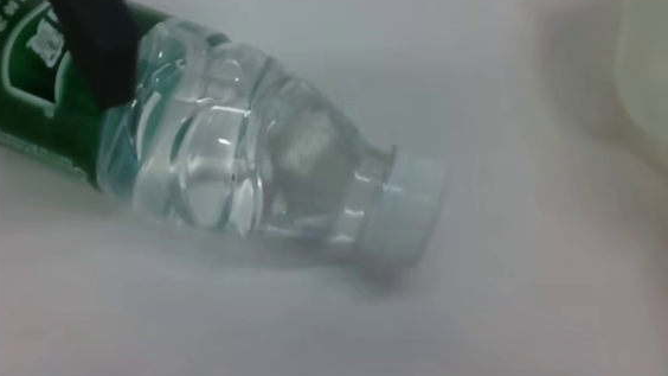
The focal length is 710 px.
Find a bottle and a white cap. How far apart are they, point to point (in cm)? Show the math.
Bottle: pixel (226, 144), depth ≈ 20.0 cm
White cap: pixel (398, 229), depth ≈ 20.1 cm
Difference in the image plane ≈ 5.4 cm
Depth difference = 20.1 - 20.0 = 0.1 cm
Total distance = √(difference in the image plane² + depth difference²) = √(5.4² + 0.1²) = 5.4 cm
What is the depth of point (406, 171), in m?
0.203
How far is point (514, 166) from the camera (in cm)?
26.2
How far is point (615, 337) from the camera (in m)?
0.226
